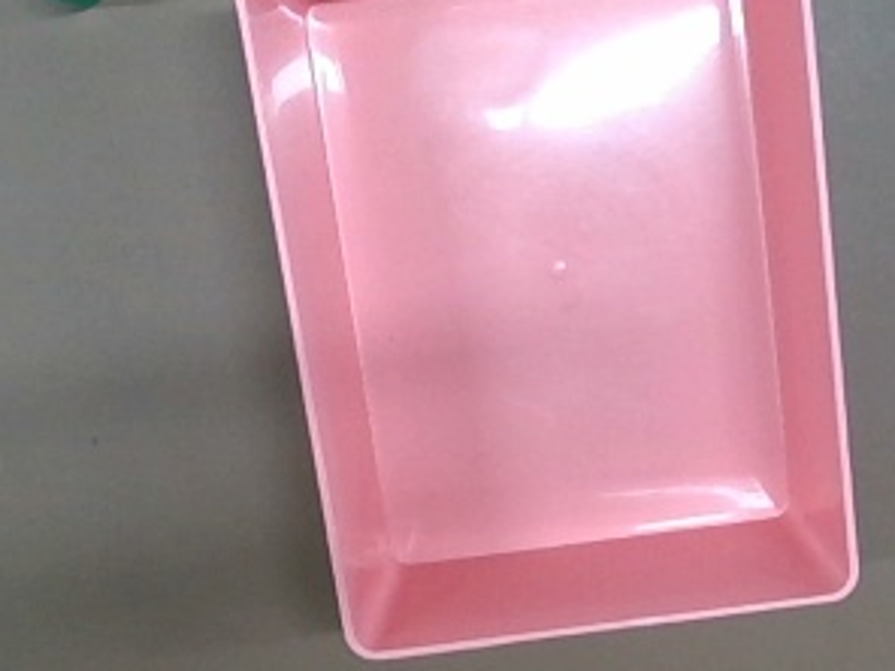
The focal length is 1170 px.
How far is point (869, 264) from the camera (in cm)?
60.7
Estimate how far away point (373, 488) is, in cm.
61.5
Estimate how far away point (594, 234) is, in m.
0.60
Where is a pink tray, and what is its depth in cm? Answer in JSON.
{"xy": [539, 122], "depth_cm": 59.3}
